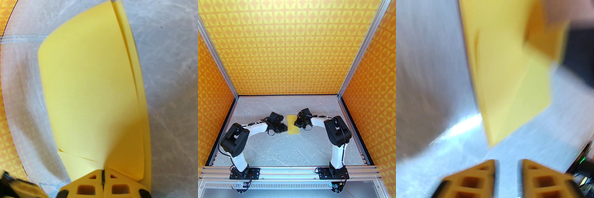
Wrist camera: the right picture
Question: In the wrist view, how should the gripper be shifted to sit in line with the sheet near (504, 55)?
a. 0.3 in to the right, 1.9 in up b. 0.3 in to the right, 1.9 in down
Answer: a

Question: Estimate how much forward motion is left before the fingertips draw even with the sheet near (504, 55).
a. 1.2 in b. 8.2 in c. 4.4 in d. 2.3 in
Answer: d

